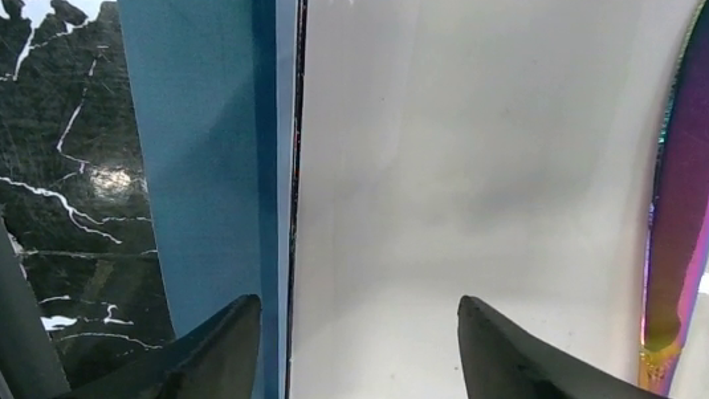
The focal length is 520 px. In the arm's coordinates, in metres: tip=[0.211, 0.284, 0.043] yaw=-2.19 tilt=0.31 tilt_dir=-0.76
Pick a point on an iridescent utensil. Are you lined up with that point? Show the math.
Iridescent utensil: at (695, 135)
Going straight down, the gripper lands at: (355, 273)
Gap right in the picture ≈ 0.096 m
Gap up in the picture ≈ 0.044 m
Picture right, in the arm's axes = (cos(yaw), sin(yaw)) = (cos(-2.19), sin(-2.19)) = (-0.580, -0.814)
Picture up, in the arm's axes = (-sin(yaw), cos(yaw)) = (0.814, -0.580)
Move = gap right × picture right + gap up × picture up = 0.096 × (-0.580, -0.814) + 0.044 × (0.814, -0.580) = (-0.020, -0.104) m
New position = tip + move = (0.211, 0.284) + (-0.020, -0.104) = (0.191, 0.180) m
Distance to move = √((-0.020)² + (-0.104)²) = 0.106 m
Lined up (within 0.02 m)? 0.106 ≥ 0.02, so no
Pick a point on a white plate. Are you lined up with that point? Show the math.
White plate: at (492, 56)
Going straight down, the gripper lands at: (355, 273)
Gap right in the picture ≈ 0.037 m
Gap up in the picture ≈ 0.065 m
Picture right, in the arm's axes = (cos(yaw), sin(yaw)) = (cos(-2.19), sin(-2.19)) = (-0.580, -0.814)
Picture up, in the arm's axes = (-sin(yaw), cos(yaw)) = (0.814, -0.580)
Move = gap right × picture right + gap up × picture up = 0.037 × (-0.580, -0.814) + 0.065 × (0.814, -0.580) = (0.031, -0.068) m
New position = tip + move = (0.211, 0.284) + (0.031, -0.068) = (0.242, 0.216) m
Distance to move = √(0.031² + (-0.068)²) = 0.075 m
Lined up (within 0.02 m)? 0.075 ≥ 0.02, so no
